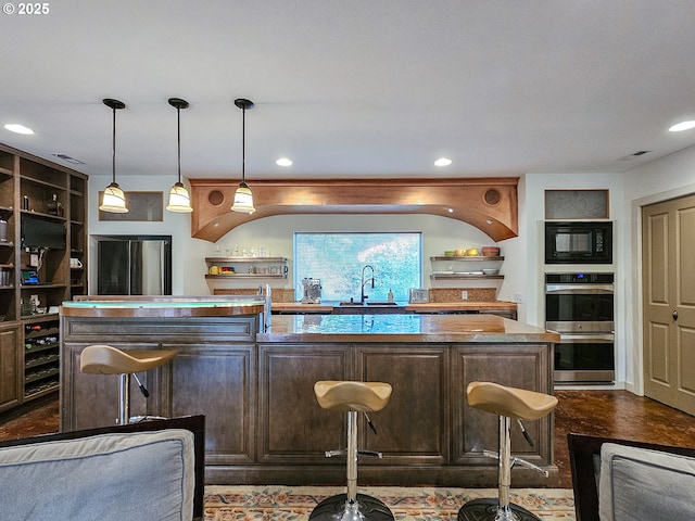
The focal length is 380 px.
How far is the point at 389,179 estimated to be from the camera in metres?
4.75

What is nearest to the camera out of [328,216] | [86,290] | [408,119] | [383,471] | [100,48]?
[100,48]

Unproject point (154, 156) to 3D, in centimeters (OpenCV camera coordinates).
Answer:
(-196, -106, 385)

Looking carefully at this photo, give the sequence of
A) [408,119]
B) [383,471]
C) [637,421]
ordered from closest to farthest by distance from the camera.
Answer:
[383,471] < [408,119] < [637,421]

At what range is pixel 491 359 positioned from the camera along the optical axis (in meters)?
2.45

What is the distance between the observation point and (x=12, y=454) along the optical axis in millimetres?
991

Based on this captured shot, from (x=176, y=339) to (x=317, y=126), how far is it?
6.22ft

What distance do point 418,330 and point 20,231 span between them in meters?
3.97

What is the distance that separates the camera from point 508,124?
297 cm

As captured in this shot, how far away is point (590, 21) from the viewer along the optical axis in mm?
1742

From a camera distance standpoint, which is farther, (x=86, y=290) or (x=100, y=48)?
(x=86, y=290)

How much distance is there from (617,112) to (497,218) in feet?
6.79

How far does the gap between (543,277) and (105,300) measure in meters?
4.72

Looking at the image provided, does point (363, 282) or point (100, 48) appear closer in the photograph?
point (100, 48)

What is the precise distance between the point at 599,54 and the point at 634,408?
11.4 ft

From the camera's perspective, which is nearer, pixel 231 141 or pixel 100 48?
pixel 100 48

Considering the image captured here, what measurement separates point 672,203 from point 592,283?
44.3 inches

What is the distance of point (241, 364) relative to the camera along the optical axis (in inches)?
96.9

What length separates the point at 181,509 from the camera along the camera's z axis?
3.55 feet

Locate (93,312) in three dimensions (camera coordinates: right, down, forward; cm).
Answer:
(-151, 31, 225)

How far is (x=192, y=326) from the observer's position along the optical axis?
2465 millimetres

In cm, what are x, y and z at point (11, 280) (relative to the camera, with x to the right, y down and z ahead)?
(-326, 19, 366)

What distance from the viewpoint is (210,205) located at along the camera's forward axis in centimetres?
477
